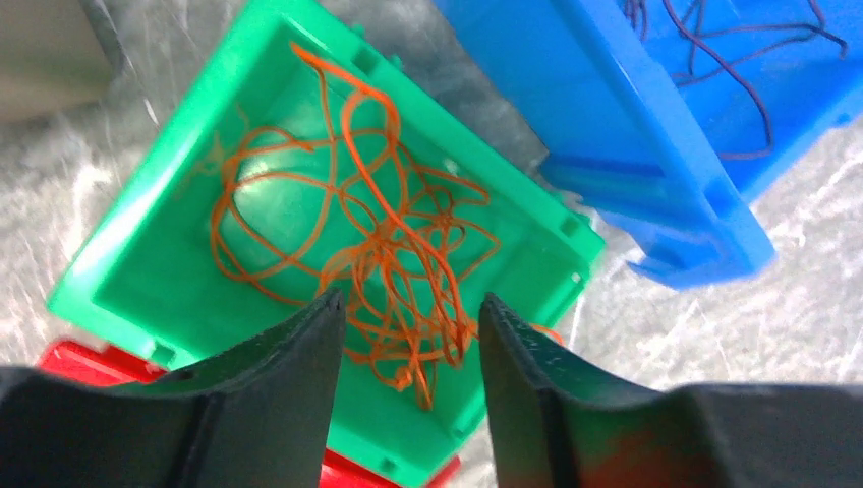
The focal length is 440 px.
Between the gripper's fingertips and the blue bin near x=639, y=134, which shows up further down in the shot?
the gripper's fingertips
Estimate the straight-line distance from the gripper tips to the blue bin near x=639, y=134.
~9 cm
